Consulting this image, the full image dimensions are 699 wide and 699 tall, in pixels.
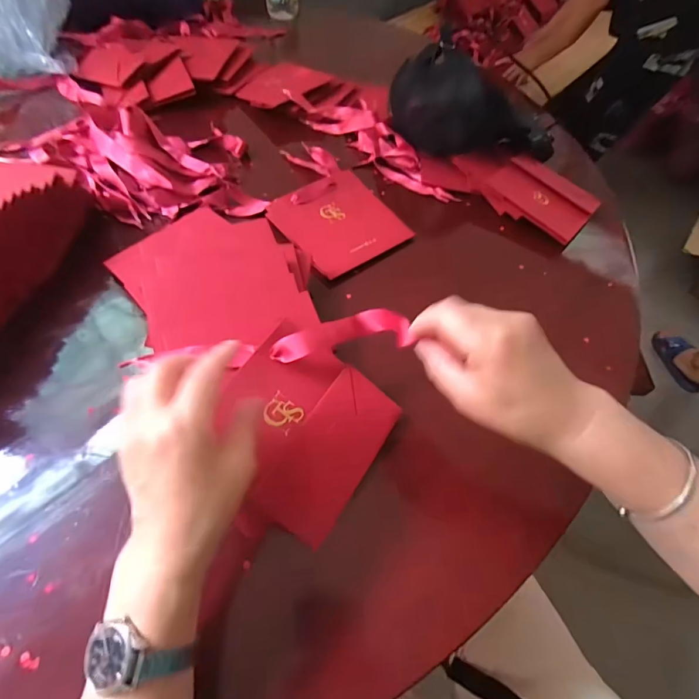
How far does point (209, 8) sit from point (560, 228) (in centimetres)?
90.6

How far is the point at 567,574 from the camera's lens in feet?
3.310

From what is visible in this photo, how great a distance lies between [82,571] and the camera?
0.298 m

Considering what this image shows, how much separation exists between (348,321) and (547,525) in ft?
0.791

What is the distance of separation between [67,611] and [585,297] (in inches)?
22.90

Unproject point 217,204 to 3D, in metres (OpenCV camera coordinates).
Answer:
(-0.174, -0.191, 0.525)

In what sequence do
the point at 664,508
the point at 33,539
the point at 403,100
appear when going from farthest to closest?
1. the point at 403,100
2. the point at 33,539
3. the point at 664,508

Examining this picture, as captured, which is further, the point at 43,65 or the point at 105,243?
the point at 43,65

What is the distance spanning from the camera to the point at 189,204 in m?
0.532

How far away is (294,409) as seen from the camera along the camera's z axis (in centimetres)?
34.0

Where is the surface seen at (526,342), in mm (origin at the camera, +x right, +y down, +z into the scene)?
(105, -4, 237)

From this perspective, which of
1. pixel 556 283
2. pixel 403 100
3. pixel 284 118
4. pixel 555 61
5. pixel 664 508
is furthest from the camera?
pixel 555 61

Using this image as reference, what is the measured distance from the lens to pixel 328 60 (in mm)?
1218

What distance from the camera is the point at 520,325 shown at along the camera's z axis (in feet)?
0.794

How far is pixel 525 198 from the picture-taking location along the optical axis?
0.558 m

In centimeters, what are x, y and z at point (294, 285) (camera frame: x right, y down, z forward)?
(-5.4, -6.3, 39.3)

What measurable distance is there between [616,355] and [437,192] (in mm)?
323

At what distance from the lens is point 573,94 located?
1556mm

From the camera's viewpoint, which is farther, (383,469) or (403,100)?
(403,100)

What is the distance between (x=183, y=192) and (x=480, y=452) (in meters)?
0.481

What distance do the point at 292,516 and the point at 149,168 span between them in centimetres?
46.6

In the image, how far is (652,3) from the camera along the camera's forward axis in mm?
1244

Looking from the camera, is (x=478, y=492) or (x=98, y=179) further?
(x=98, y=179)
